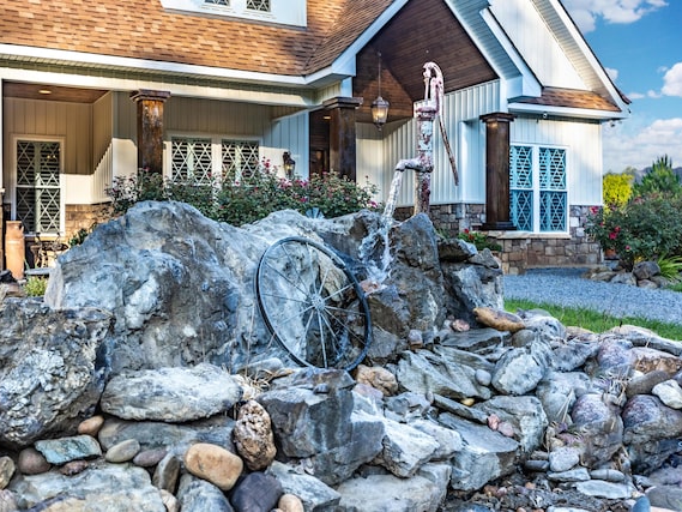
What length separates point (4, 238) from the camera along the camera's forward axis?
10.9m

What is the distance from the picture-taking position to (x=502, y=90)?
1235cm

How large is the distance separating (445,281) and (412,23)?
7.84m

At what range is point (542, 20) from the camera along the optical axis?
15.2 metres

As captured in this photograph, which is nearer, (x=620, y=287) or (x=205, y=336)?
(x=205, y=336)

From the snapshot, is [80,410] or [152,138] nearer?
[80,410]

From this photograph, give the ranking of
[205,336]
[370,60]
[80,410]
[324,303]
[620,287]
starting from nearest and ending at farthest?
[80,410] → [205,336] → [324,303] → [620,287] → [370,60]

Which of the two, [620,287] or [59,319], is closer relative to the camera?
[59,319]

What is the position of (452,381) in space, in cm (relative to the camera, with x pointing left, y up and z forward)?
(-73, -83, 493)

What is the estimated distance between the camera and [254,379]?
13.7 ft

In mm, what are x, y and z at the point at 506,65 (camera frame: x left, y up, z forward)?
(-2653, 3057, 12008)

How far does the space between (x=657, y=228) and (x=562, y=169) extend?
3.40 meters

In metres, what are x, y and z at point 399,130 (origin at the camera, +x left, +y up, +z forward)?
(-1.19, 2.54, 15.11)

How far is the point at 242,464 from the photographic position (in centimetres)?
331

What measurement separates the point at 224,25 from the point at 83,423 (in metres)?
9.83

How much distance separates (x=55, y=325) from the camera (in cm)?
326

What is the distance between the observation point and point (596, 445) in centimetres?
471

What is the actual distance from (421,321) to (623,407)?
1474 mm

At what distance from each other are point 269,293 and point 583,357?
241cm

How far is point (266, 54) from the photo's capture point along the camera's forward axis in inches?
462

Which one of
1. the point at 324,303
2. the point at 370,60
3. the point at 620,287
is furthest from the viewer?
the point at 370,60

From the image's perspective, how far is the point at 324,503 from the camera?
11.0 feet

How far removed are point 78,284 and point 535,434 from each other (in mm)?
2864
